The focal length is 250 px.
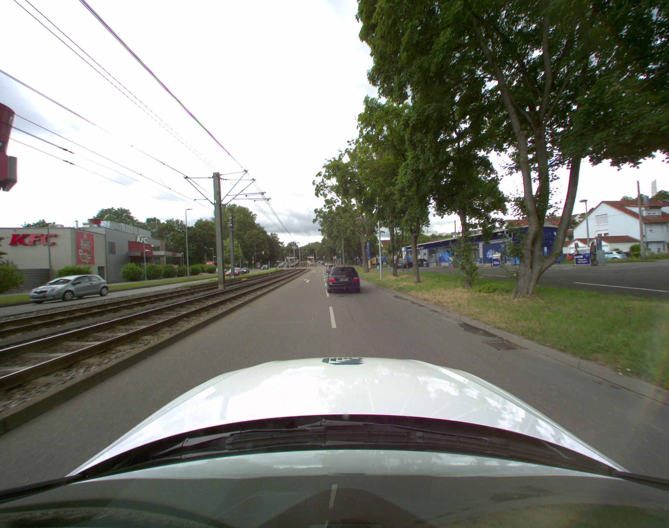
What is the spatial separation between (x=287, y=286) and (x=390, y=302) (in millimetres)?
10270

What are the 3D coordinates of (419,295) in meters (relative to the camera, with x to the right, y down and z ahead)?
(3.26, 1.33, 10.19)

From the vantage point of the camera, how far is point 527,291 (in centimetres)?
801

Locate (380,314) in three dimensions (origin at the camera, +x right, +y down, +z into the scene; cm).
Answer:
(124, 154, 751)

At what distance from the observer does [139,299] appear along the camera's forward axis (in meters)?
12.3

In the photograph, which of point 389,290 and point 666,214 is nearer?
point 389,290

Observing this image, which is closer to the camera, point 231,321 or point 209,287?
point 231,321

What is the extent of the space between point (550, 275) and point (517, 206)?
8.80 m

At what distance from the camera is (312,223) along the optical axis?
31983 millimetres

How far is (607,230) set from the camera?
4377 centimetres

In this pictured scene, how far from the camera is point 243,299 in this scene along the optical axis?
34.5 ft

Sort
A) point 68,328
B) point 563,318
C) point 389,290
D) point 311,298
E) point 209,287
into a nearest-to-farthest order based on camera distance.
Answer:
point 563,318, point 68,328, point 311,298, point 389,290, point 209,287

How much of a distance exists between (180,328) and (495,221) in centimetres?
1149

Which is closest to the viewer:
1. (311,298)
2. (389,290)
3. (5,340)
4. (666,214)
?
(5,340)

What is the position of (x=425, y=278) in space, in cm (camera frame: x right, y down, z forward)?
(495, 93, 1440)

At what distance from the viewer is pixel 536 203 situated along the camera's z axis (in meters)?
6.78

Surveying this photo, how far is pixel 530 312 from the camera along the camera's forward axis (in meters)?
5.41

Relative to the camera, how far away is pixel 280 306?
928cm

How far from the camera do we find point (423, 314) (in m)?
7.38

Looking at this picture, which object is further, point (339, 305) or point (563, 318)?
point (339, 305)

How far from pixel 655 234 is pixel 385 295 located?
54.8 m

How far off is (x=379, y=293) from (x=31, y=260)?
133 ft

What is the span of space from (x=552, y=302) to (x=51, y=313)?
616 inches
